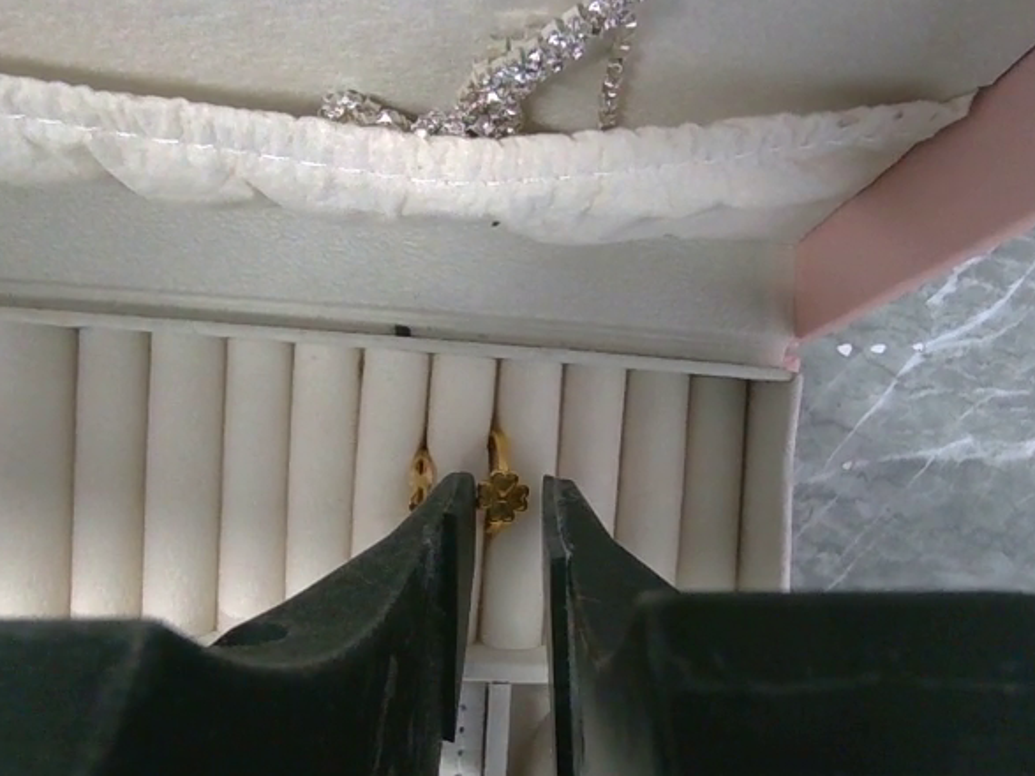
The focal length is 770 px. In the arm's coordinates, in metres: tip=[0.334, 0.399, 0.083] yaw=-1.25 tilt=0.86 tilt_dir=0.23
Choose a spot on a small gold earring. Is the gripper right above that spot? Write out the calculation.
Small gold earring: at (501, 492)
Where the gripper would land: (508, 494)
Error right in the image ≈ -0.002 m
Error up in the image ≈ 0.001 m
Image right, in the arm's axes = (cos(yaw), sin(yaw)) = (cos(-1.25), sin(-1.25)) = (0.315, -0.949)
Image up, in the arm's axes = (-sin(yaw), cos(yaw)) = (0.949, 0.315)
Move = error right × image right + error up × image up = -0.002 × (0.315, -0.949) + 0.001 × (0.949, 0.315) = (0.000, 0.002) m
Goal = tip + move = (0.334, 0.399) + (0.000, 0.002) = (0.334, 0.401) m
Distance to move = √(0.000² + 0.002²) = 0.002 m
Lined up (within 0.02 m)? 0.002 < 0.02, so yes
